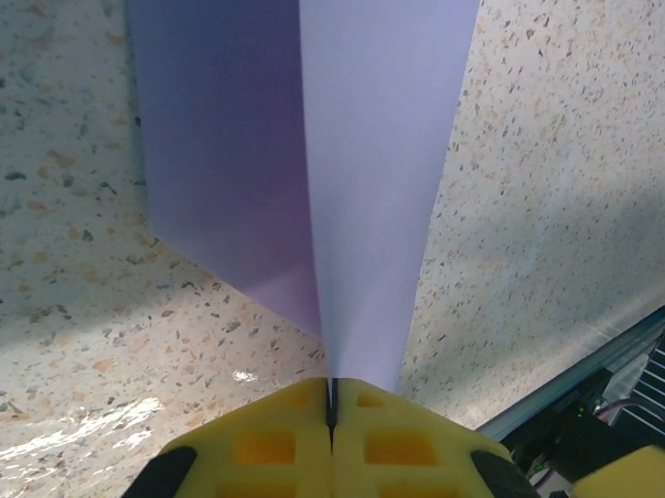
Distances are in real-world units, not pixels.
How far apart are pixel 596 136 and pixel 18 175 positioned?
23.9 cm

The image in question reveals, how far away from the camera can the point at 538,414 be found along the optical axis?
0.363 metres

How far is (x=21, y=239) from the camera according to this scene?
8.1cm

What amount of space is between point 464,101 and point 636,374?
2.071 ft

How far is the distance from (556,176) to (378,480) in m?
0.193

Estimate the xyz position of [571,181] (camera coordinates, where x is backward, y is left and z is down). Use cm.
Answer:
(-22.0, -12.3, -3.5)

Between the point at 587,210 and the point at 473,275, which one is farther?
the point at 587,210

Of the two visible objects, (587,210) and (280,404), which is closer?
(280,404)

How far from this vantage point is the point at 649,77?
0.225 metres

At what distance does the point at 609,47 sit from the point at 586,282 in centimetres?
17.0

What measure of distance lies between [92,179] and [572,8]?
0.568 feet

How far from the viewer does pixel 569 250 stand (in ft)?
0.847

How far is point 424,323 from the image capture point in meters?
0.188

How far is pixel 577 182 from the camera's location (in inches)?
8.83

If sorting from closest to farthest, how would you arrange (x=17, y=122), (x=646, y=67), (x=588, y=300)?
(x=17, y=122) → (x=646, y=67) → (x=588, y=300)

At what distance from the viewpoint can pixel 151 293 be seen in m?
0.103

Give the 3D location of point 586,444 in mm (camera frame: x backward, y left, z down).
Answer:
(-369, -217, 168)

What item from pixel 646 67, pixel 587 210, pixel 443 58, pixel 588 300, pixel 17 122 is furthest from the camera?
pixel 588 300

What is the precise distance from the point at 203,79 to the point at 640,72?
0.231 meters

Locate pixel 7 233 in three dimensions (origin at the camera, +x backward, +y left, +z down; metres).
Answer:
(-0.079, 0.061, -0.003)

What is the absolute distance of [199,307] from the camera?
11.3 cm

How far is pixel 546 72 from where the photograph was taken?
16.5cm

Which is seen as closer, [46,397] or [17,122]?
[17,122]
